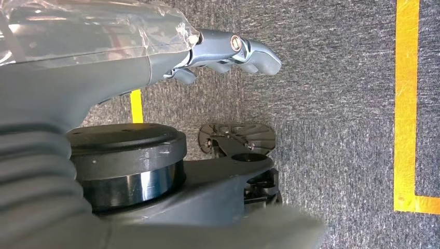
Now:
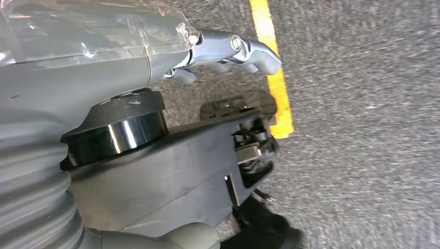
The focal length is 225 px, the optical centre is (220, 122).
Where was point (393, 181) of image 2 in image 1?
out of view
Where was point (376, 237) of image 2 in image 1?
out of view
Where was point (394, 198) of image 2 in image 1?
out of view
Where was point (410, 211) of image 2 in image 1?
out of view
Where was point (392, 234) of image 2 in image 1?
out of view
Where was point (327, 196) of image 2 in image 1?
out of view
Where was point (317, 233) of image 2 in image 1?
out of view
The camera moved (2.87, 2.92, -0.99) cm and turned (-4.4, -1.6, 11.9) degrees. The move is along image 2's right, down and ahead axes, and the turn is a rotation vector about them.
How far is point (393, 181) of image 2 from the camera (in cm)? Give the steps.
Match in image 1: out of view, so can't triangulate
Estimated depth ≈ 51.1 cm
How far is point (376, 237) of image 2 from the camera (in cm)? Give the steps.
Match in image 1: out of view, so can't triangulate
Estimated depth ≈ 54.7 cm
